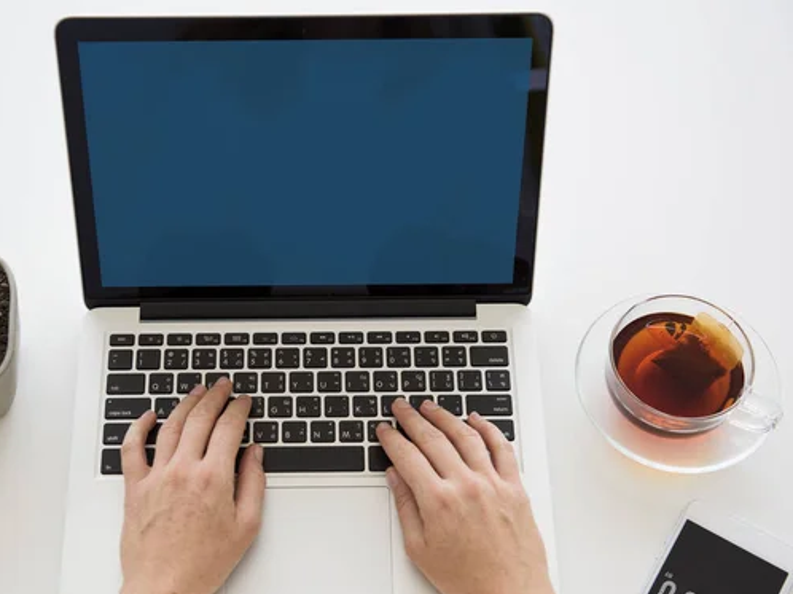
Give your best guess for how wide the glass cup at [739, 389] is. Tell me briefly.
Roughly 12.3 centimeters.
Measure the straight-line distance from the glass saucer at [658, 441] to the laptop at [304, 268]. Tell me briefly.
Somewhere around 26.1 centimeters.
Measure the width of the cup of tea at [685, 368] from the image. Tell me briefly.
12.4 centimeters or so.
Teleop here, how wide is the glass saucer at [658, 441] so I can set the jaws? Tell me briefly.
Approximately 13.1 centimeters.
Could you tell me how long the laptop keyboard at [308, 387] is in the real world? Tell me briefly.
Approximately 26.5 centimeters.
